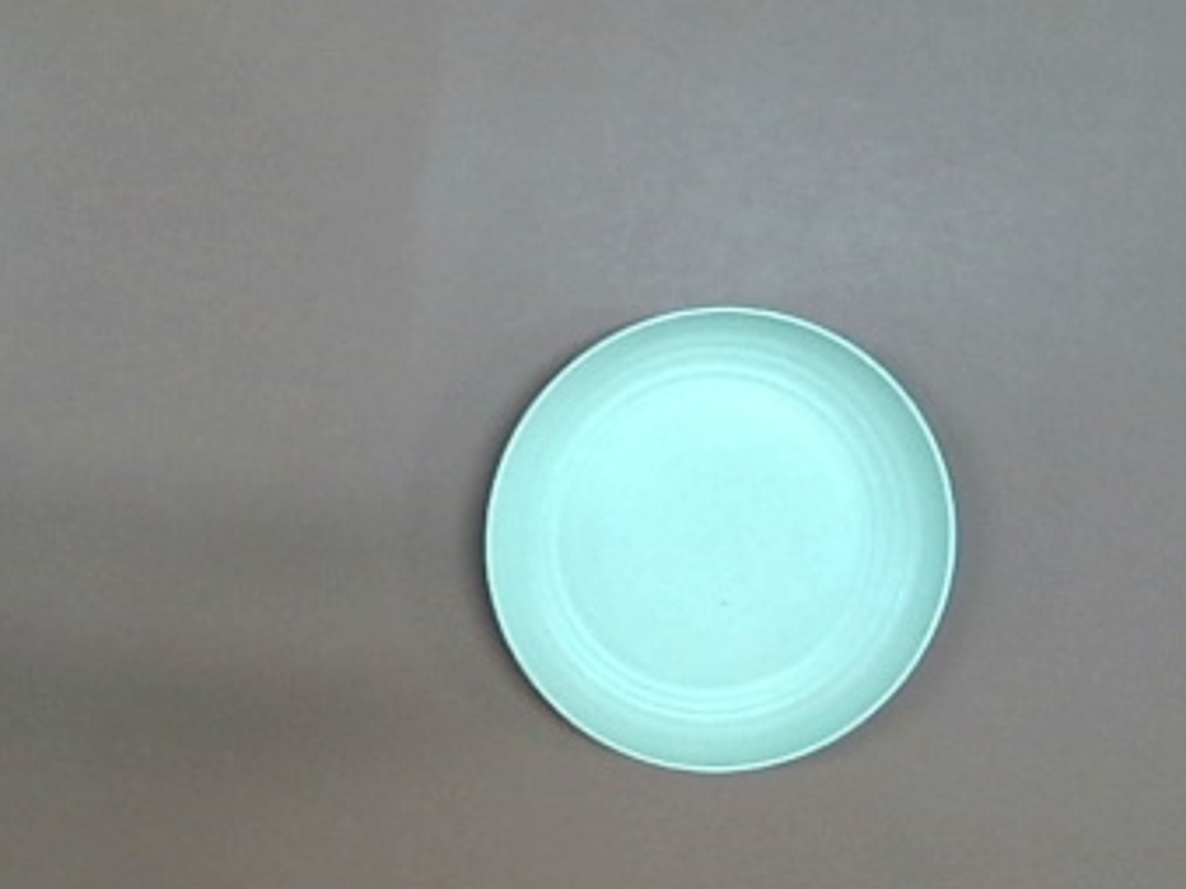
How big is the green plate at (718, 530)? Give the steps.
Actual size ~ 22.2 cm
Opposite edges: (488, 540), (953, 540)
Size in the image = 953 - 488 = 465 px
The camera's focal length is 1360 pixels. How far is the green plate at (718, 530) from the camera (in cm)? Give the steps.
Depth = focal length * actual size / size in the image = 1360 * 22.2 / 465 = 64.9 cm
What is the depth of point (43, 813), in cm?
69.3
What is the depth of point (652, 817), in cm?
68.7
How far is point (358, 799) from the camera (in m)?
0.689
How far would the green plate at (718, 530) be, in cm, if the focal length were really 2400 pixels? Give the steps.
Depth = focal length * actual size / size in the image = 2400 * 22.2 / 465 = 114.6 cm
